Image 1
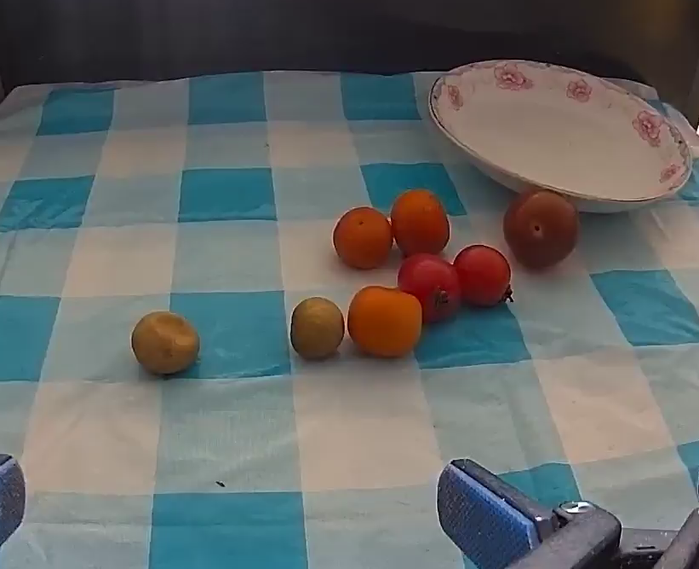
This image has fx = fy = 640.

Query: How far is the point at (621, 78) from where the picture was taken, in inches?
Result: 19.7 inches.
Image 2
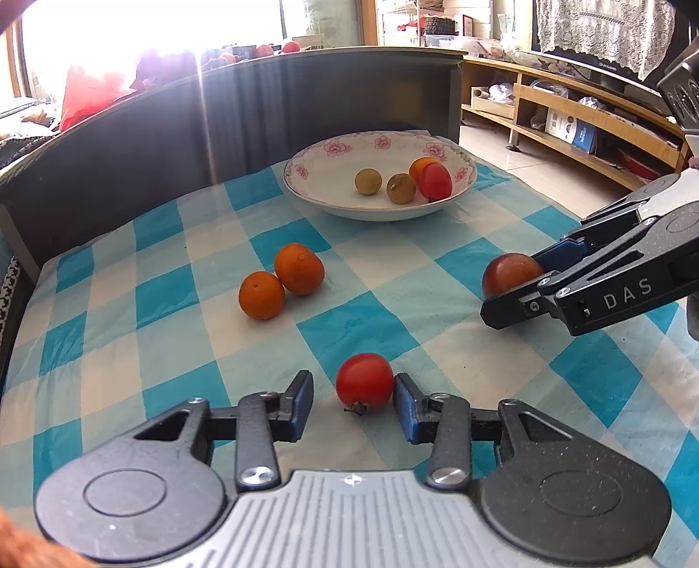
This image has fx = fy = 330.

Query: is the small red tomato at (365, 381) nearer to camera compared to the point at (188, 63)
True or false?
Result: True.
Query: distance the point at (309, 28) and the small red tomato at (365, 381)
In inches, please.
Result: 114.0 inches.
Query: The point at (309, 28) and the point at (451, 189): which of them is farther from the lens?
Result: The point at (309, 28).
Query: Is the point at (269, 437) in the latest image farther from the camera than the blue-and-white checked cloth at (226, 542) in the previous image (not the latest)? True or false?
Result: False.
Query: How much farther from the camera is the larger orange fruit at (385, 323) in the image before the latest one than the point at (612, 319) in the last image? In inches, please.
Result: 6.7 inches.
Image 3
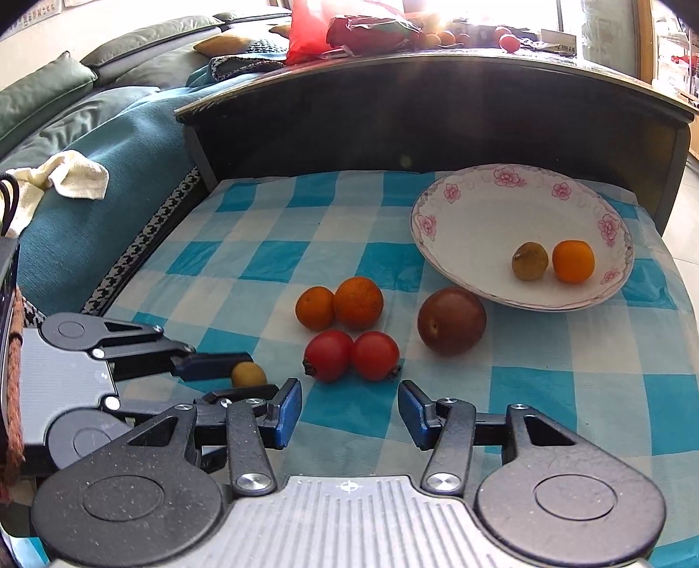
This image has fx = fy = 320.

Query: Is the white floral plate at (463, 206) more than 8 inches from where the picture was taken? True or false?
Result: True.
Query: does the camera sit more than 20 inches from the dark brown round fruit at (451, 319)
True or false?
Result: False.
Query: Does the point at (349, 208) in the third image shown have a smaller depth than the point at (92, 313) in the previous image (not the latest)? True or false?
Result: False.
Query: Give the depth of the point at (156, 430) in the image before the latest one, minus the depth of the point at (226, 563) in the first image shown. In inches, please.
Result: -5.1 inches.
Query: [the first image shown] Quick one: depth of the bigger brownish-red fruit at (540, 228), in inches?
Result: 12.2 inches.
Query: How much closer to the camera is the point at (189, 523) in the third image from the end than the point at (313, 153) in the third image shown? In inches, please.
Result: 5.7 inches.
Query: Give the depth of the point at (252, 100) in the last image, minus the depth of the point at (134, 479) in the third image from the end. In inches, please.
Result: 3.5 inches.
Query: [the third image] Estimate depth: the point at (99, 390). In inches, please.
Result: 4.6 inches.
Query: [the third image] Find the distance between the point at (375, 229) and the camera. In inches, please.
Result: 11.6 inches.
